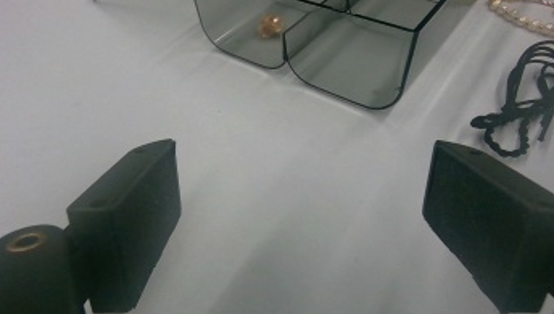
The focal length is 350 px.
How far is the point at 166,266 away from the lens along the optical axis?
12.3 cm

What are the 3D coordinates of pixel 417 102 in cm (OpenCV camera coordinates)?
(6.7, -2.6, 16.7)

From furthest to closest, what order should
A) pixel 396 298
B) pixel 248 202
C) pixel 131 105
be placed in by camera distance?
pixel 131 105 > pixel 248 202 > pixel 396 298

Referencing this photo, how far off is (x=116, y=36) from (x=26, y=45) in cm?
6.1

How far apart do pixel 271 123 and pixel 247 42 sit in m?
0.05

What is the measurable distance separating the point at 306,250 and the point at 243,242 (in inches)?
0.90

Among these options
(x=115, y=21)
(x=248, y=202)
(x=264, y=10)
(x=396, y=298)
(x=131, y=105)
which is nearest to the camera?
(x=396, y=298)

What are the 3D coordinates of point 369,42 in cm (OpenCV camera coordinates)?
(3.7, -4.5, 14.0)

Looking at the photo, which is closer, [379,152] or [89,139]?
[379,152]

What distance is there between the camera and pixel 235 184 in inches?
5.69

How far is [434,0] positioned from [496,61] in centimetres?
6.8

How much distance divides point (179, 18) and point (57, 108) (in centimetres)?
10.0

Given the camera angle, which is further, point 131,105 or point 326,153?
point 131,105

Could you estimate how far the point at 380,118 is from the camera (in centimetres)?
16.2

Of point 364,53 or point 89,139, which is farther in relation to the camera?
point 89,139

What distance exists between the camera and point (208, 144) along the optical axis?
0.16m

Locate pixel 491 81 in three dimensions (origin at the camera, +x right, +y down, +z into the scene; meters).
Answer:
(0.106, -0.037, 0.172)

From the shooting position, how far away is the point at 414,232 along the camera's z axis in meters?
0.12

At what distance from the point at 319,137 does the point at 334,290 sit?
6.9 cm

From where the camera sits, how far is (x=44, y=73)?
0.691ft

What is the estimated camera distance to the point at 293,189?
141mm

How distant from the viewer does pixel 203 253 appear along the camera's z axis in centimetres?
12.5

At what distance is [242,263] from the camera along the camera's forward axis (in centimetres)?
12.1
